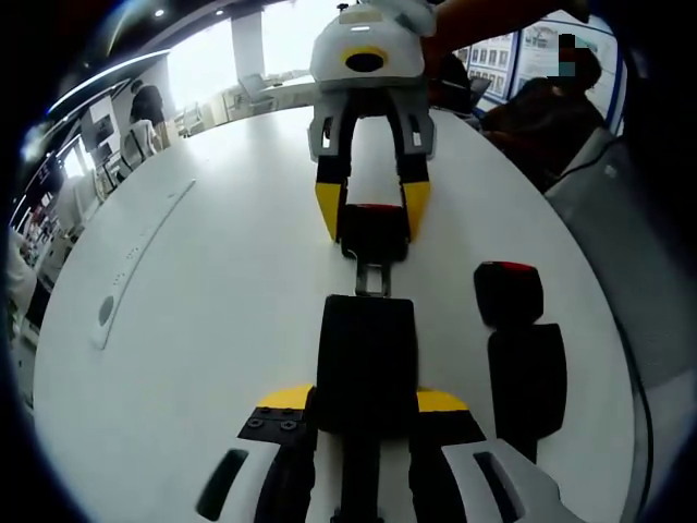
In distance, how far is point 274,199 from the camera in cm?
24.2

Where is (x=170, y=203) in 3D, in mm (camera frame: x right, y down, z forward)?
(-308, -123, 267)

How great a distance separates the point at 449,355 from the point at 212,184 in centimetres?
37.4

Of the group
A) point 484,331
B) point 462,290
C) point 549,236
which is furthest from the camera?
point 549,236

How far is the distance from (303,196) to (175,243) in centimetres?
16.7

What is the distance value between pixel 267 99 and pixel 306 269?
6.949ft

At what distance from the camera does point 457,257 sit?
0.190 meters

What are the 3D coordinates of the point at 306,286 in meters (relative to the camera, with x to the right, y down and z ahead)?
(-0.041, 0.006, 0.174)

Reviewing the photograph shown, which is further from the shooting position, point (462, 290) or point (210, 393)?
point (462, 290)

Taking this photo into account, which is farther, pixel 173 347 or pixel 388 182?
pixel 388 182

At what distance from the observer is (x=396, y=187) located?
252mm

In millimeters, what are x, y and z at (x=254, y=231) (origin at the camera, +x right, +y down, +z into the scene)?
(-106, -47, 212)

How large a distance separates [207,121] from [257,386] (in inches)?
164.73

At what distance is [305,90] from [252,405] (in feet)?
7.022

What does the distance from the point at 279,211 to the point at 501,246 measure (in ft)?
0.764

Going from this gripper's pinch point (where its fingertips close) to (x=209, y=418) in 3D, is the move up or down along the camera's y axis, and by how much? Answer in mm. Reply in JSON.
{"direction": "down", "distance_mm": 37}

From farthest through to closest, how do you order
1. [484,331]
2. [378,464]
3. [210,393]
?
[484,331] → [210,393] → [378,464]

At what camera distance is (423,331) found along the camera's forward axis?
0.151m

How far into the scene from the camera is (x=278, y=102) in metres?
1.500

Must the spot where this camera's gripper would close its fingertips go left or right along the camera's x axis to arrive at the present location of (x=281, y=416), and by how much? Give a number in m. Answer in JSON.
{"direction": "left", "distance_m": 0.034}

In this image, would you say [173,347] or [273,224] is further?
[273,224]

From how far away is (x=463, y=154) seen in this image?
327mm

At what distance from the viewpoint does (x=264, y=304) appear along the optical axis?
16.4 centimetres

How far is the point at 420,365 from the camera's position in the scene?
13.8 centimetres

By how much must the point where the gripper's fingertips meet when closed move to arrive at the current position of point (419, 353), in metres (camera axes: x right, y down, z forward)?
(0.036, -0.009, 0.027)

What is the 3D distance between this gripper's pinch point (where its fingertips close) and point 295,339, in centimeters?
6.0

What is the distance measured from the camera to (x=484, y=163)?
0.311 metres
